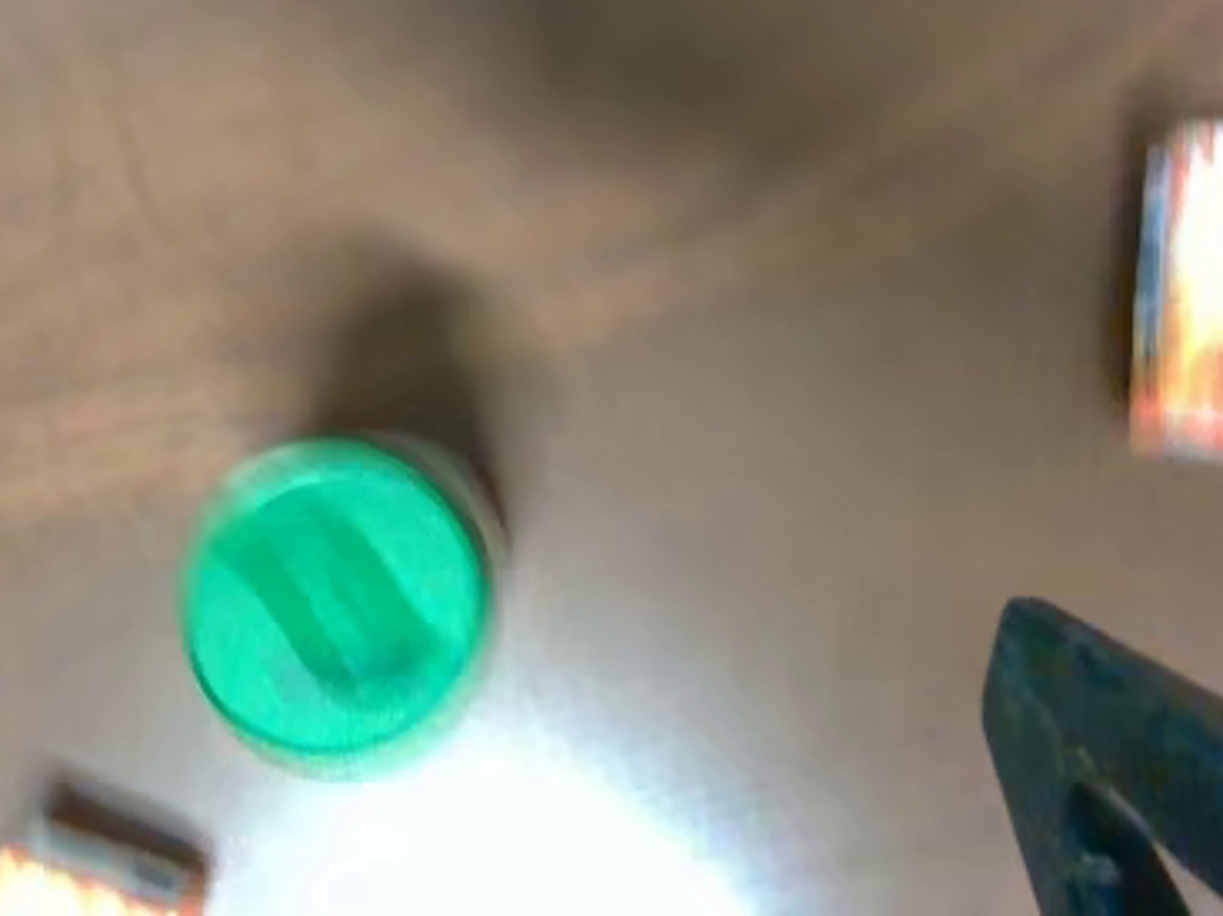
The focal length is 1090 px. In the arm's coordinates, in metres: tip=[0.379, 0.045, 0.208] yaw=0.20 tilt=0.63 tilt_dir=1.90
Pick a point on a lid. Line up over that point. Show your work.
Lid: at (338, 607)
Spot straight below the gripper: (531, 586)
Offset right in the image ≈ -0.039 m
Offset up in the image ≈ -0.001 m
Image right, in the arm's axes = (cos(yaw), sin(yaw)) = (cos(0.20), sin(0.20)) = (0.980, 0.199)
Image up, in the arm's axes = (-sin(yaw), cos(yaw)) = (-0.199, 0.980)
Move = offset right × image right + offset up × image up = -0.039 × (0.980, 0.199) + (-0.001) × (-0.199, 0.980) = (-0.038, -0.009) m
New position = tip + move = (0.379, 0.045) + (-0.038, -0.009) = (0.341, 0.036) m
Length of the move = √((-0.038)² + (-0.009)²) = 0.039 m
Lined up to begin with (within 0.02 m)? 0.039 ≥ 0.02, so no
